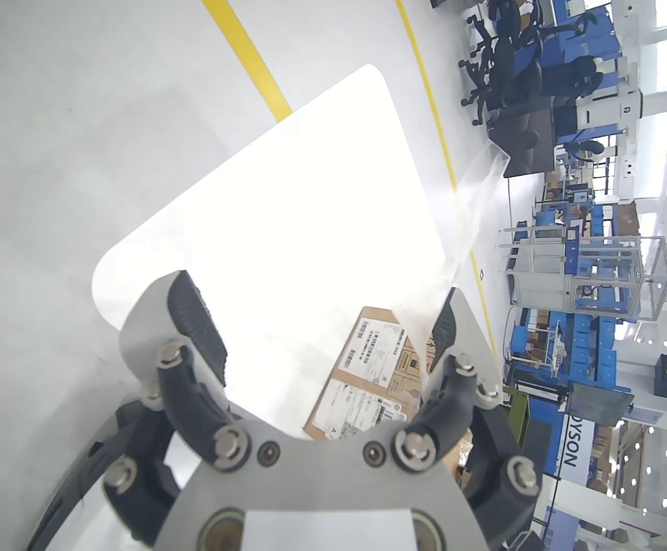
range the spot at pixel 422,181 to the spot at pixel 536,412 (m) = 5.49
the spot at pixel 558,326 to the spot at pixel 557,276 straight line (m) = 1.90
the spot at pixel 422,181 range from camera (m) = 1.93
